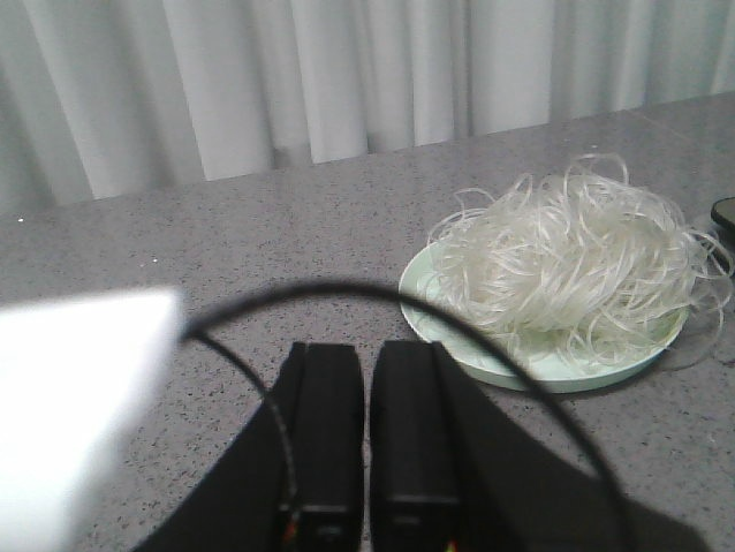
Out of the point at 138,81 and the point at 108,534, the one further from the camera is the point at 138,81.
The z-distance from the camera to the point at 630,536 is 6 cm.
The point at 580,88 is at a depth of 72 cm.
